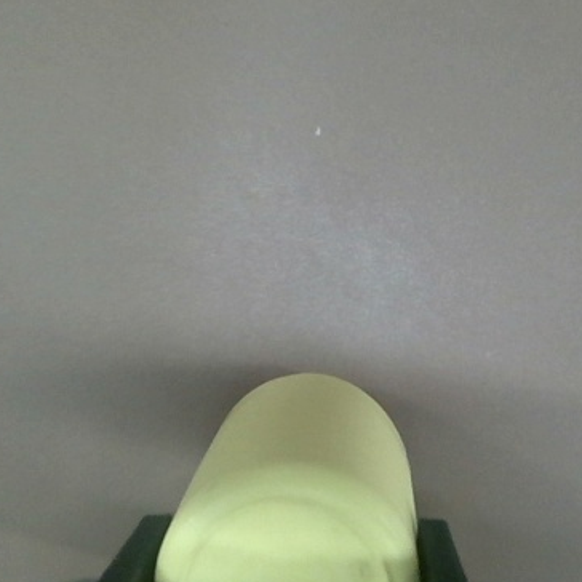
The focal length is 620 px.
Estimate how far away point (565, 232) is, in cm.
22.3
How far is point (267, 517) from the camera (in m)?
0.128
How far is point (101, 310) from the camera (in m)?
0.223
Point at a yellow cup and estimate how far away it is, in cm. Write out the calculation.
Pixel: (288, 571)
Endpoints: (163, 540), (414, 540)
Apparent span = 414 − 163 = 251 px
Actual span ≈ 5.4 cm
Distance = focal length × actual span ÷ apparent span = 620 × 5.4 ÷ 251 = 13.3 cm
